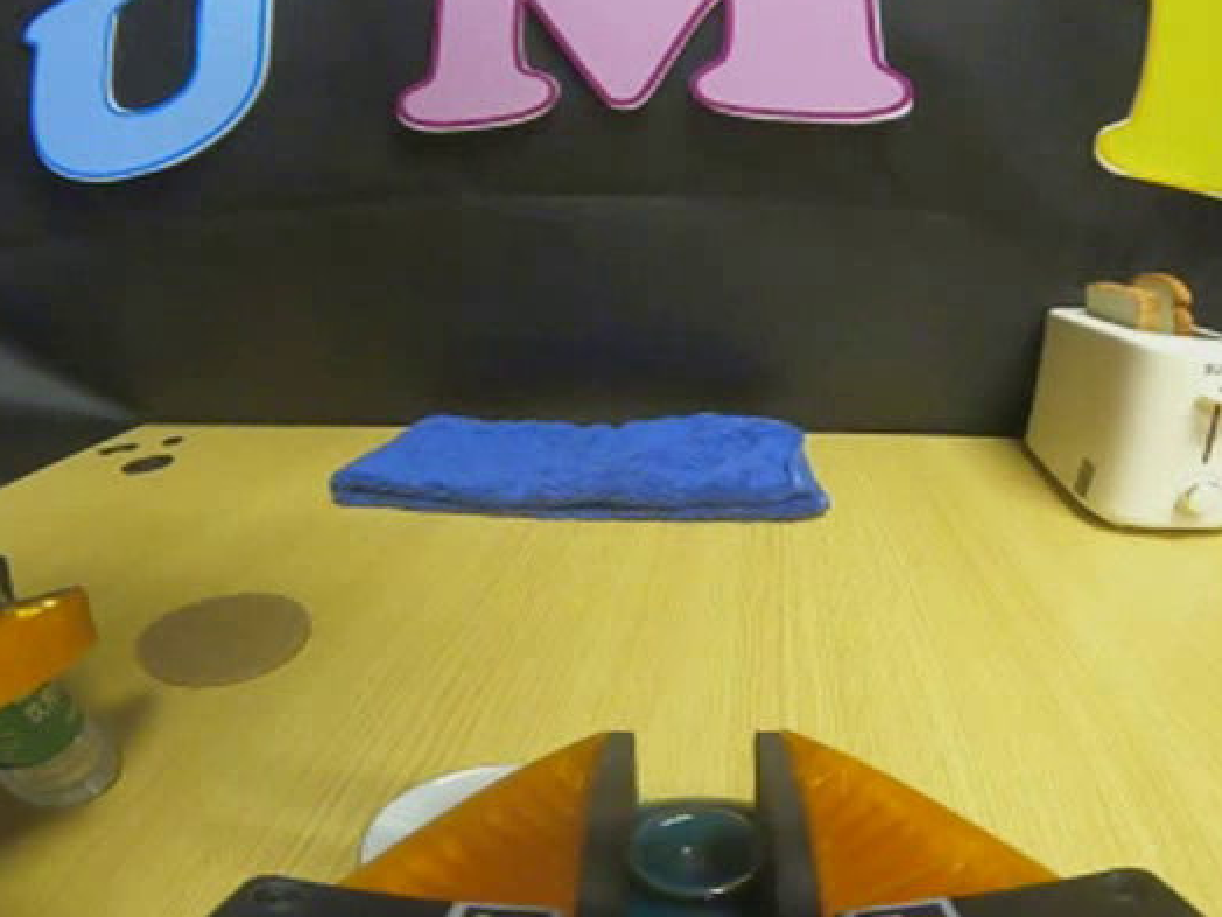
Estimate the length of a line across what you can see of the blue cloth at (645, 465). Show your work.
Physical span ≈ 37.0 cm
Opposite edges: (353, 462), (808, 467)
Apparent span = √((808 - 353)² + (467 - 462)²) = 455 px
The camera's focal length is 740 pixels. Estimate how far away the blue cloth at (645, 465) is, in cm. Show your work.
Distance from the camera = focal length · physical span / apparent span = 740 · 37.0 / 455 = 60.2 cm
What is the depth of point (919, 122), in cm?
52.5
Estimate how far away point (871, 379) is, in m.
0.663
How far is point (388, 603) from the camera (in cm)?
40.4
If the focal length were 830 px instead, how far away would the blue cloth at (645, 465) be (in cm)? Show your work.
Distance from the camera = focal length · physical span / apparent span = 830 · 37.0 / 455 = 67.5 cm
